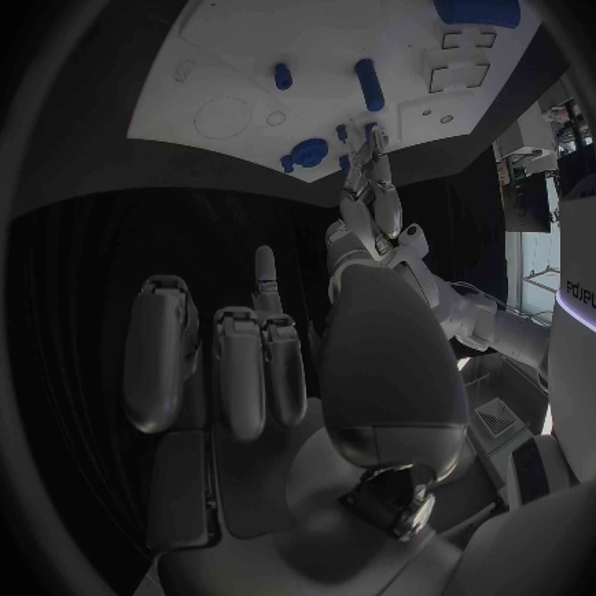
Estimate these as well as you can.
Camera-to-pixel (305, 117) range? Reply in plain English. 0.186 meters, roughly.
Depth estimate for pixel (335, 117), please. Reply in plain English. The depth is 0.194 meters.
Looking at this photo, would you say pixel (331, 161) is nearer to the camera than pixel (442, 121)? no
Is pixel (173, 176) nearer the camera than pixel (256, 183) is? yes
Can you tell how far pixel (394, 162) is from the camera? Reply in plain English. About 0.375 meters from the camera.
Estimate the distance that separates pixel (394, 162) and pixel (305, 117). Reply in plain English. Approximately 0.314 meters.
